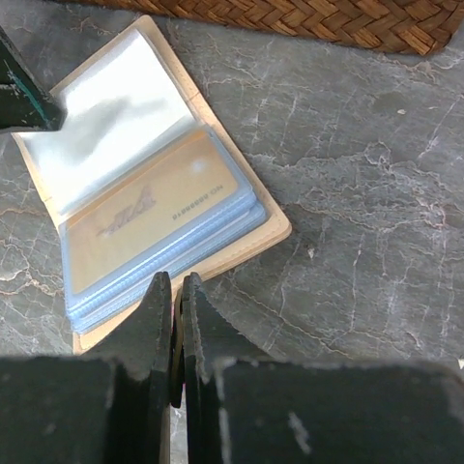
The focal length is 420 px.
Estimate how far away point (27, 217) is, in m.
0.237
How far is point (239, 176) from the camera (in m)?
0.163
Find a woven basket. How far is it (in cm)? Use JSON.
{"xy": [403, 26], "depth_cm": 17.2}
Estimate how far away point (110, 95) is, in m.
0.222
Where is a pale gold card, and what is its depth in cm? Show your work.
Position in the image: (181, 186)
Endpoints: (68, 257), (221, 157)
Apparent span = √((221 − 68)² + (257 − 157)²) = 183 px
True span ≈ 8.1 cm
Depth = focal length × true span / apparent span = 420 × 8.1 / 183 = 18.6 cm
